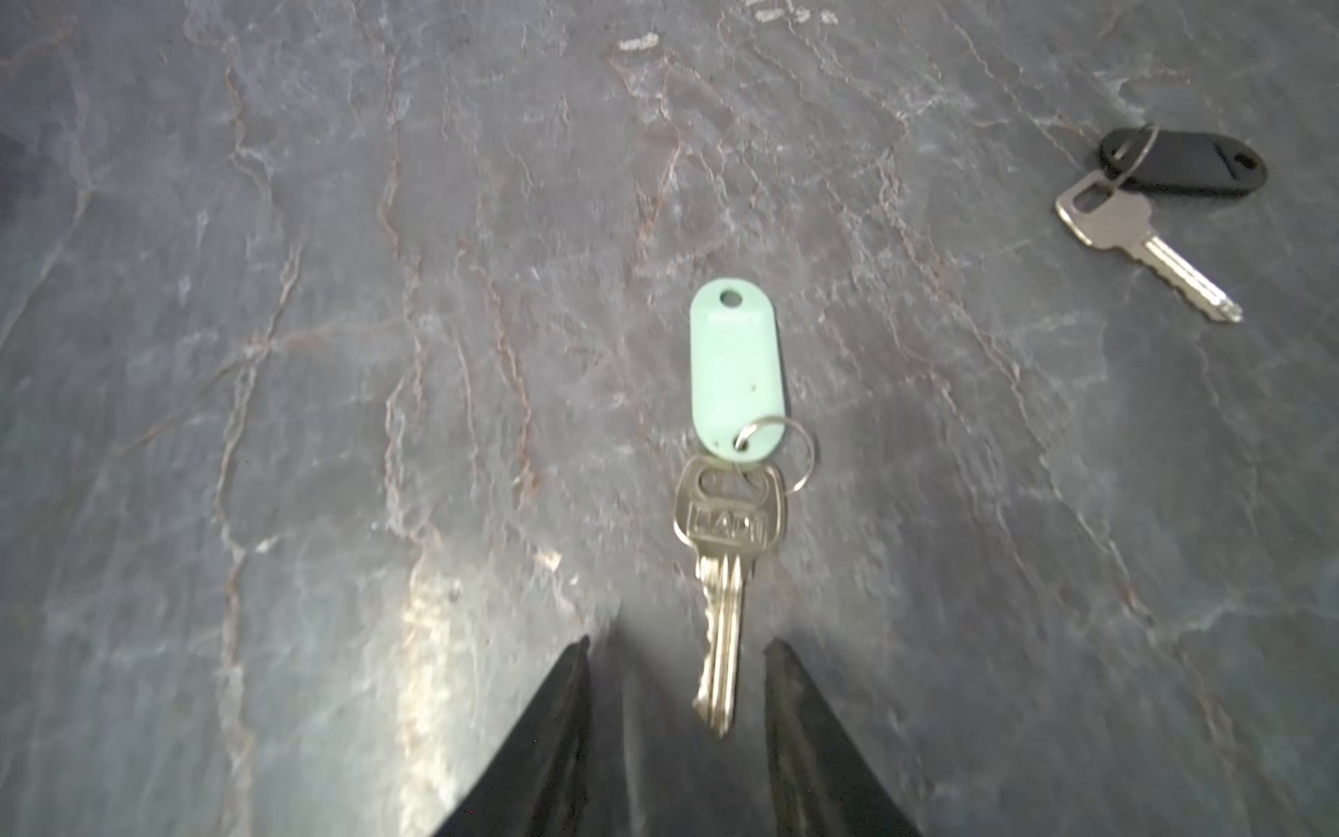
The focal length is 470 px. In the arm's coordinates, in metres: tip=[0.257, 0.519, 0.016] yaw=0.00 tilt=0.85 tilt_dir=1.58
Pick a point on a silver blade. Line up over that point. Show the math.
Silver blade: pixel (720, 637)
Spot straight below the gripper: (671, 666)
Error right in the picture ≈ 0.011 m
Error up in the picture ≈ 0.006 m
Picture right, in the arm's axes = (cos(yaw), sin(yaw)) = (cos(0.00), sin(0.00)) = (1.000, 0.000)
Picture up, in the arm's axes = (-sin(yaw), cos(yaw)) = (0.000, 1.000)
Move = error right * picture right + error up * picture up = 0.011 * (1.000, 0.000) + 0.006 * (0.000, 1.000) = (0.011, 0.006) m
Goal = tip + move = (0.257, 0.519) + (0.011, 0.006) = (0.268, 0.525) m
Length of the move = sqrt(0.011^2 + 0.006^2) = 0.013 m
Lined up before moving (within 0.02 m)? 0.013 < 0.02, so yes
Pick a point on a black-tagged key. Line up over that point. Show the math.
Black-tagged key: pixel (1189, 162)
Spot straight below the gripper: (671, 666)
Error right in the picture ≈ 0.157 m
Error up in the picture ≈ 0.126 m
Picture right, in the arm's axes = (cos(yaw), sin(yaw)) = (cos(0.00), sin(0.00)) = (1.000, 0.000)
Picture up, in the arm's axes = (-sin(yaw), cos(yaw)) = (0.000, 1.000)
Move = error right * picture right + error up * picture up = 0.157 * (1.000, 0.000) + 0.126 * (0.000, 1.000) = (0.157, 0.126) m
Goal = tip + move = (0.257, 0.519) + (0.157, 0.126) = (0.414, 0.645) m
Length of the move = sqrt(0.157^2 + 0.126^2) = 0.201 m
Lined up before moving (within 0.02 m)? 0.201 >= 0.02, so no
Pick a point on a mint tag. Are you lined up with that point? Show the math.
Mint tag: pixel (736, 370)
Spot straight below the gripper: (671, 666)
Error right in the picture ≈ 0.017 m
Error up in the picture ≈ 0.063 m
Picture right, in the arm's axes = (cos(yaw), sin(yaw)) = (cos(0.00), sin(0.00)) = (1.000, 0.000)
Picture up, in the arm's axes = (-sin(yaw), cos(yaw)) = (0.000, 1.000)
Move = error right * picture right + error up * picture up = 0.017 * (1.000, 0.000) + 0.063 * (0.000, 1.000) = (0.017, 0.063) m
Goal = tip + move = (0.257, 0.519) + (0.017, 0.063) = (0.274, 0.582) m
Length of the move = sqrt(0.017^2 + 0.063^2) = 0.065 m
Lined up (within 0.02 m)? 0.065 >= 0.02, so no
